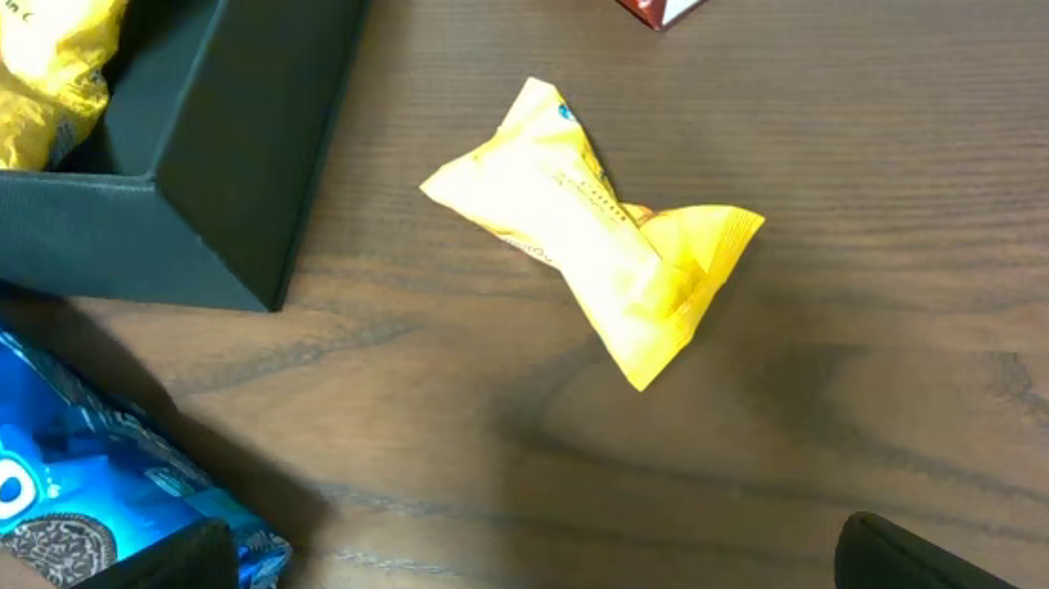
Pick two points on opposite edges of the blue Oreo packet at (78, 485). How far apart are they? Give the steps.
Physical size ≈ 4.9 cm
Edges: (23, 558), (132, 415)
Size in the image = sqrt((132 - 23)^2 + (558 - 415)^2) = 180 px
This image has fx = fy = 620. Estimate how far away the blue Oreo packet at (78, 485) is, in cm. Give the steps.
Distance from the camera = focal length * physical size / size in the image = 620 * 4.9 / 180 = 16.9 cm
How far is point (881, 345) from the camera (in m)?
0.216
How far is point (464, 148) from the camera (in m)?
0.253
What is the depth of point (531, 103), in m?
0.242
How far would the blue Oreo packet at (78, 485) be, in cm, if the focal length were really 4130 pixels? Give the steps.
Distance from the camera = focal length * physical size / size in the image = 4130 * 4.9 / 180 = 112.4 cm
